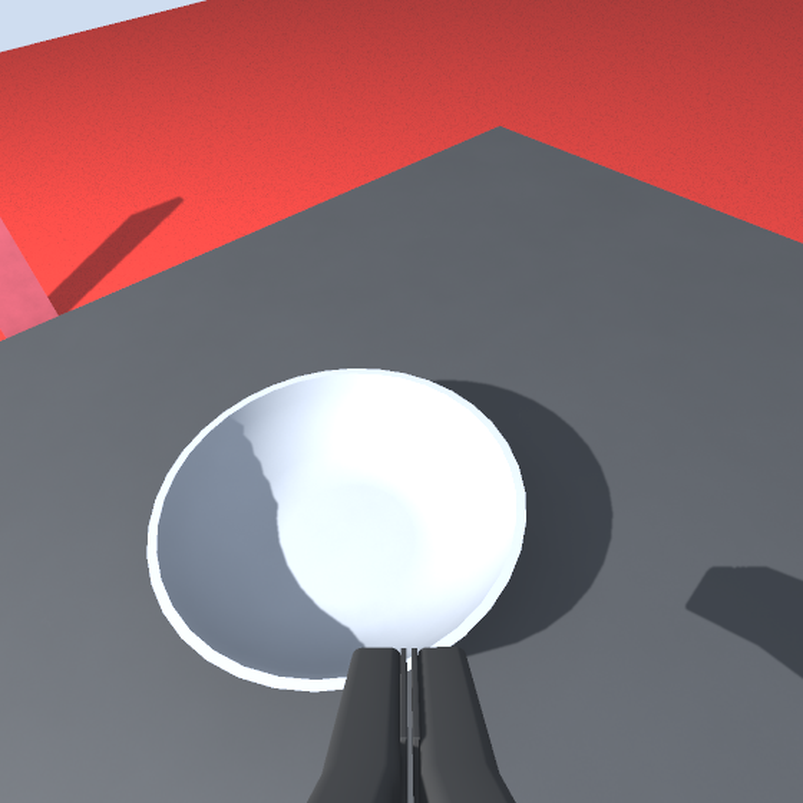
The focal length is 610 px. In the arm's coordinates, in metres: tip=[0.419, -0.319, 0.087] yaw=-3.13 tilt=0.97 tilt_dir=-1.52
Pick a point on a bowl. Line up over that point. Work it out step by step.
Bowl: pixel (334, 526)
Spot straight below the gripper: (426, 791)
Offset right in the picture ~ -0.031 m
Offset up in the picture ~ 0.083 m
Picture right, in the arm's axes = (cos(yaw), sin(yaw)) = (cos(-3.13), sin(-3.13)) = (-1.000, -0.012)
Picture up, in the arm's axes = (-sin(yaw), cos(yaw)) = (0.012, -1.000)
Move = offset right * picture right + offset up * picture up = -0.031 * (-1.000, -0.012) + 0.083 * (0.012, -1.000) = (0.032, -0.083) m
Target = tip + move = (0.419, -0.319) + (0.032, -0.083) = (0.451, -0.402) m
Length of the move = sqrt(0.032**2 + (-0.083)**2) = 0.089 m
Lined up already (within 0.02 m)? 0.089 >= 0.02, so no
